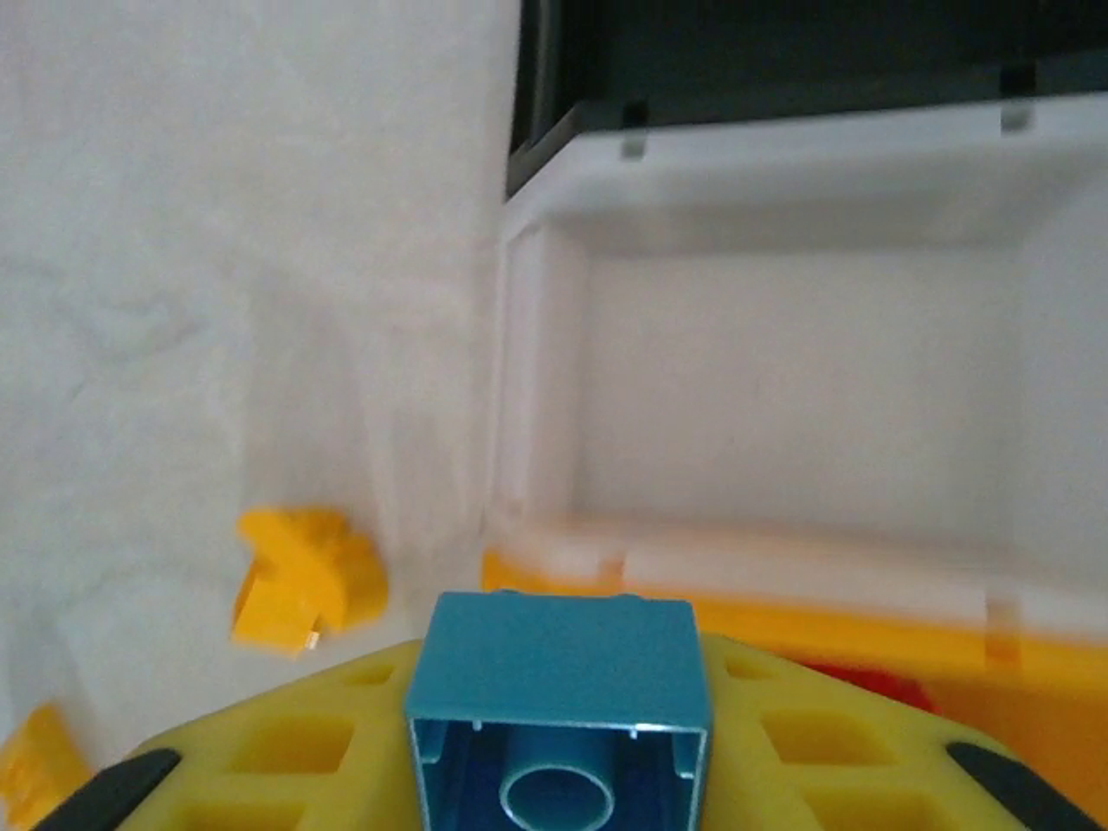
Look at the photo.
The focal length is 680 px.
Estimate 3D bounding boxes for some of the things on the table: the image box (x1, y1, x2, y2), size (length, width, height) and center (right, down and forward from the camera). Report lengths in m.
- yellow toy block: [239, 507, 388, 632], [0.060, 0.026, 0.033], [-0.090, 0.056, 0.273] m

